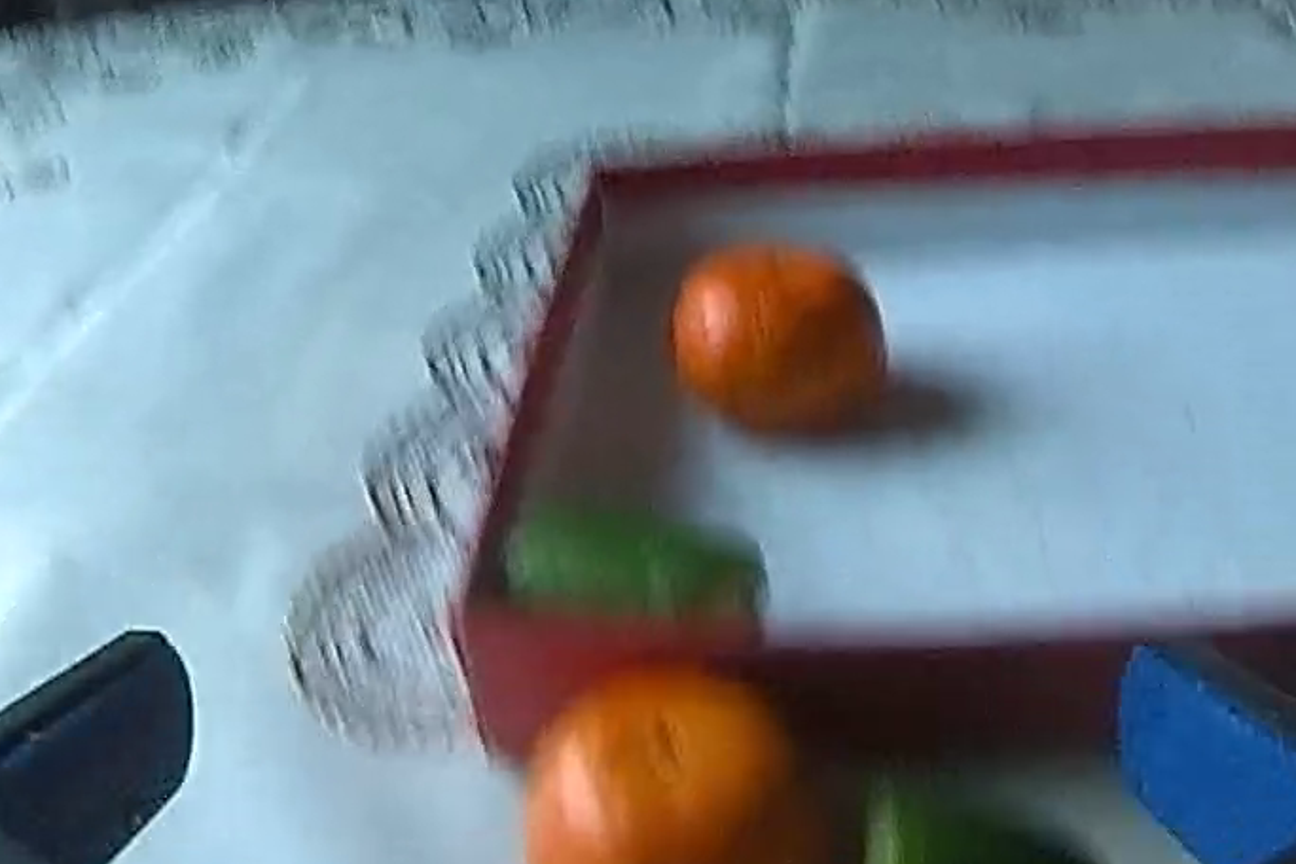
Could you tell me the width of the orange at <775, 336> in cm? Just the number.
4.4
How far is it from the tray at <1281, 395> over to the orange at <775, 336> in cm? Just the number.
11.7
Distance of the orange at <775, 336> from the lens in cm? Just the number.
28.8
